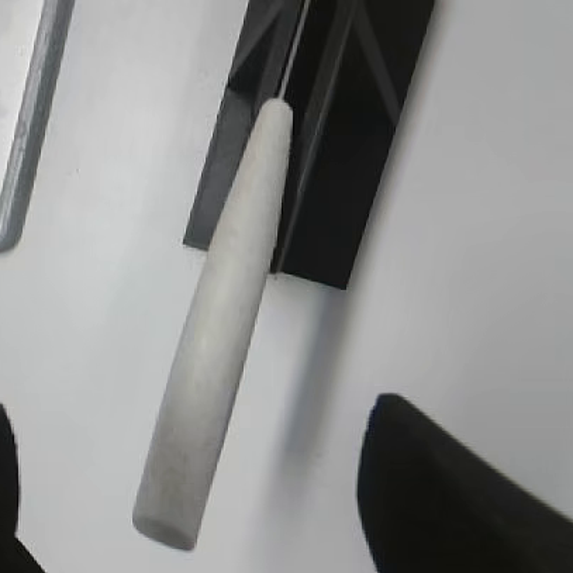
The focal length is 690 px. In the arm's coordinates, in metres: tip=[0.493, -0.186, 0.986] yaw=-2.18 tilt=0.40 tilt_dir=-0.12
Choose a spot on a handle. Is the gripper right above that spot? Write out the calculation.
Handle: pixel (209, 365)
Spot straight below the gripper: (233, 389)
Gap right in the picture ≈ -0.006 m
Gap up in the picture ≈ 0.007 m
Picture right, in the arm's axes = (cos(yaw), sin(yaw)) = (cos(-2.18), sin(-2.18)) = (-0.572, -0.820)
Picture up, in the arm's axes = (-sin(yaw), cos(yaw)) = (0.820, -0.572)
Move = gap right × picture right + gap up × picture up = -0.006 × (-0.572, -0.820) + 0.007 × (0.820, -0.572) = (0.009, 0.001) m
Goal = tip + move = (0.493, -0.186) + (0.009, 0.001) = (0.502, -0.185) m
Length of the move = √(0.009² + 0.001²) = 0.009 m
Lined up (within 0.02 m)? 0.009 < 0.02, so yes
